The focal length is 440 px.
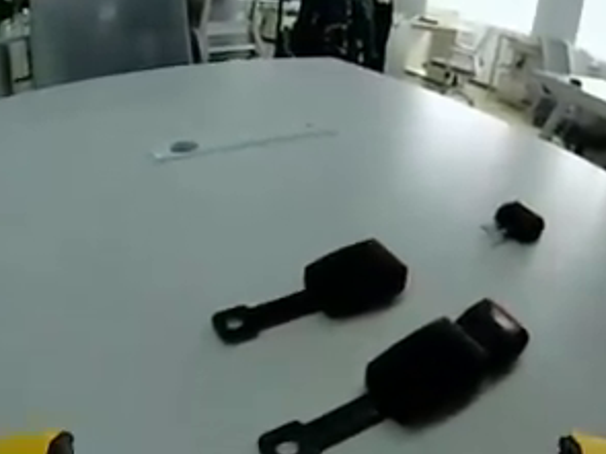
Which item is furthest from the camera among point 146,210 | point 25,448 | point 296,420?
point 146,210

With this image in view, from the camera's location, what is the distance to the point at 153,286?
34.0cm

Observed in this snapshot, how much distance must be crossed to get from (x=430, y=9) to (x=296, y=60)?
14.423 feet

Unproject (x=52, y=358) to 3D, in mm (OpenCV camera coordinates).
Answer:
(-179, 93, 264)

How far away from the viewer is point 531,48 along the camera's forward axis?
11.541ft

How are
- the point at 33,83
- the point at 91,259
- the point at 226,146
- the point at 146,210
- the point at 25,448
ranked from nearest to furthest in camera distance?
the point at 25,448
the point at 91,259
the point at 146,210
the point at 226,146
the point at 33,83

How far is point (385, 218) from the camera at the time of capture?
1.514ft

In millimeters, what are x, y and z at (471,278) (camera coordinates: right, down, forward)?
(155, 47, 379)

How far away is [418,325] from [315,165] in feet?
0.985

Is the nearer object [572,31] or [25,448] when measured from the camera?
[25,448]

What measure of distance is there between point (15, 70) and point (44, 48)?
7.100 ft

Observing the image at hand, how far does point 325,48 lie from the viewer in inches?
110.71

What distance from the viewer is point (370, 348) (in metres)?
0.302

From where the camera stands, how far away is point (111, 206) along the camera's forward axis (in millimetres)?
447

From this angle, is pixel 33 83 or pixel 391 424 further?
pixel 33 83

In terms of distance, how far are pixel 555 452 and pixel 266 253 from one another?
0.289m

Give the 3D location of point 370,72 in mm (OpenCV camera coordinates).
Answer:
(188, -431, 1154)

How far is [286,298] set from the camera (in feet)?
1.084

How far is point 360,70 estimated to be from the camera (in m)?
1.165

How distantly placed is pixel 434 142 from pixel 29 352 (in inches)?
25.24

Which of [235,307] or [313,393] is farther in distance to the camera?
[235,307]

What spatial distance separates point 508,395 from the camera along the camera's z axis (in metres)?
0.265

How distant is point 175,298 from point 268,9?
4021 millimetres
